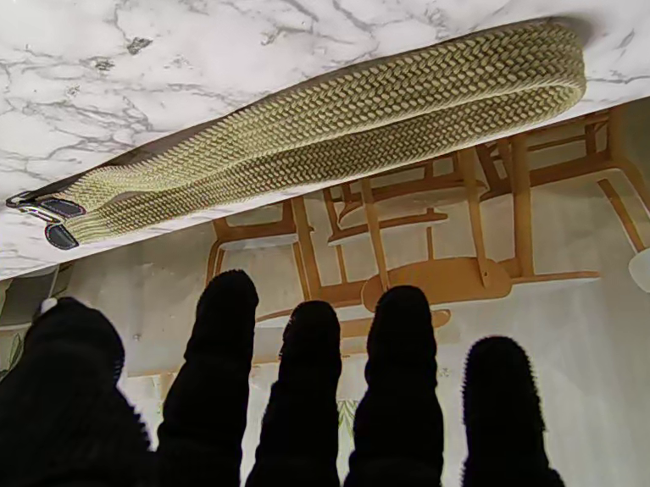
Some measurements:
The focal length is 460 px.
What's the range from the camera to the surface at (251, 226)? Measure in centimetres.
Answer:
The camera is 67.7 cm from the surface at (251, 226).
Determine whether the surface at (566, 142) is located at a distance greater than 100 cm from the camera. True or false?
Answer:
False.
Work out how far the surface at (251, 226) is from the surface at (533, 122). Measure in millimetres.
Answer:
Estimated: 438 mm.
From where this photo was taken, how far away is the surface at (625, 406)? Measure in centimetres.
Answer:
Roughly 51.7 cm.
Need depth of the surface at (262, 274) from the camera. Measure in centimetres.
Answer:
It's about 65.8 cm away.
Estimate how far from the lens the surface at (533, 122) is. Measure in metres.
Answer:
Looks like 0.313 m.
